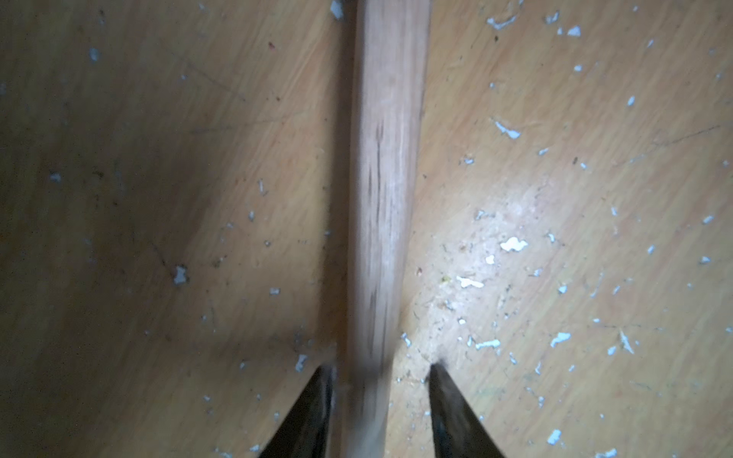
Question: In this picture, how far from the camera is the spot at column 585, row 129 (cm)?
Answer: 10.7cm

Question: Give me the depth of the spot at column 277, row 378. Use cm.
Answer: 11.5cm

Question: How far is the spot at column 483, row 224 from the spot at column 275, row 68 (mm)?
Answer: 102mm

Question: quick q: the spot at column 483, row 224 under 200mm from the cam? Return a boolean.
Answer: True

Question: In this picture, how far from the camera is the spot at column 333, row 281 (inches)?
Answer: 4.3in

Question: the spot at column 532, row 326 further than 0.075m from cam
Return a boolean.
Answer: True

